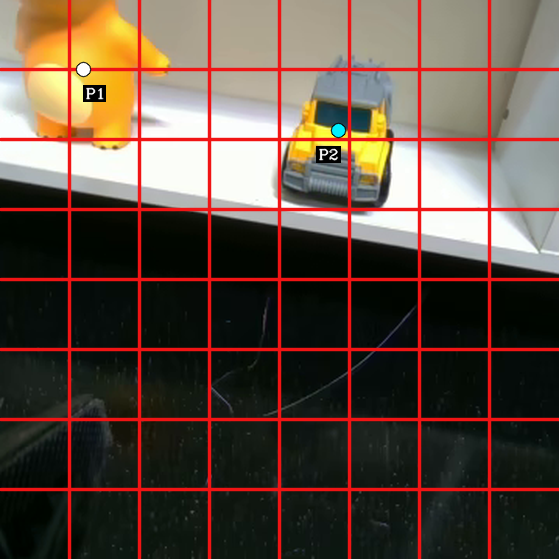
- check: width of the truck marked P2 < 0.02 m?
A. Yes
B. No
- B.
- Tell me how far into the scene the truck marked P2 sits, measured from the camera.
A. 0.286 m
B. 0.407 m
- A.
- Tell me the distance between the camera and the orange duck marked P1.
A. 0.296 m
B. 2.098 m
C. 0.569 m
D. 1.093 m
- A.
